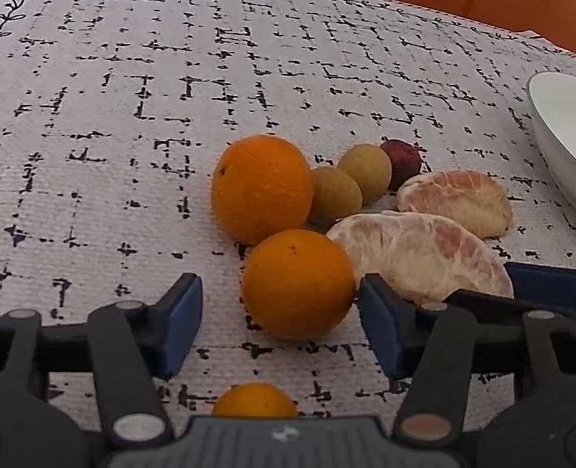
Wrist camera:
> how far away is the small orange at <254, 401> from the camera in this shot
Measure in mm. Leave out the unit.
131
> how far away is the brown fruits at <365, 172> from the camera in this shot
Measure in mm. Leave out the unit.
218
> how far away is point <291, 79> from the camera in this shot
Measure in mm. Leave out the unit.
288
> how far away is point <191, 36> from the camera in this shot
Measure in mm. Leave out the unit.
307
> how far away is point <244, 378> from the camera in this shot
Measure in mm. Leave out the unit.
158
> how far away is point <194, 410> from the camera in this shot
Measure in mm. Leave out the unit.
145
